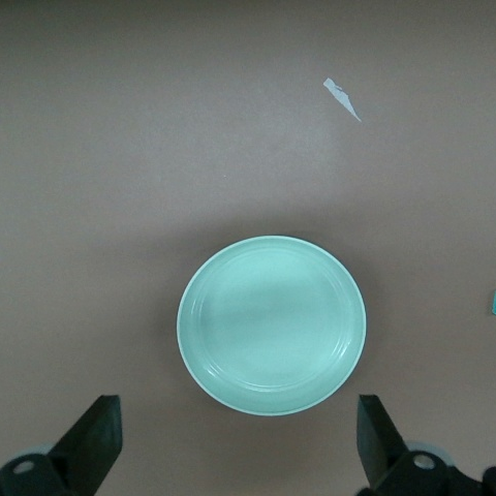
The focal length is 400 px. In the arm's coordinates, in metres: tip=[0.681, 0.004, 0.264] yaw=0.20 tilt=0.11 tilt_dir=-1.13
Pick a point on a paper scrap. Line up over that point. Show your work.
Paper scrap: pixel (330, 85)
Going straight down, the gripper lands at: (249, 261)
Error right in the picture ≈ 0.086 m
Error up in the picture ≈ 0.178 m
Picture right, in the arm's axes = (cos(yaw), sin(yaw)) = (cos(0.20), sin(0.20)) = (0.980, 0.199)
Picture up, in the arm's axes = (-sin(yaw), cos(yaw)) = (-0.199, 0.980)
Move = error right * picture right + error up * picture up = 0.086 * (0.980, 0.199) + 0.178 * (-0.199, 0.980) = (0.049, 0.192) m
New position = tip + move = (0.681, 0.004) + (0.049, 0.192) = (0.730, 0.196) m
Distance to move = sqrt(0.049^2 + 0.192^2) = 0.198 m
Lined up before moving (within 0.02 m)? 0.198 >= 0.02, so no
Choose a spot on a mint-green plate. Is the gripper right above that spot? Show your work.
Mint-green plate: pixel (273, 314)
Going straight down, the gripper lands at: (249, 261)
Error right in the picture ≈ 0.026 m
Error up in the picture ≈ -0.060 m
Picture right, in the arm's axes = (cos(yaw), sin(yaw)) = (cos(0.20), sin(0.20)) = (0.980, 0.199)
Picture up, in the arm's axes = (-sin(yaw), cos(yaw)) = (-0.199, 0.980)
Move = error right * picture right + error up * picture up = 0.026 * (0.980, 0.199) + (-0.060) * (-0.199, 0.980) = (0.037, -0.054) m
New position = tip + move = (0.681, 0.004) + (0.037, -0.054) = (0.718, -0.050) m
Distance to move = sqrt(0.037^2 + (-0.054)^2) = 0.065 m
Lined up (within 0.02 m)? 0.065 >= 0.02, so no
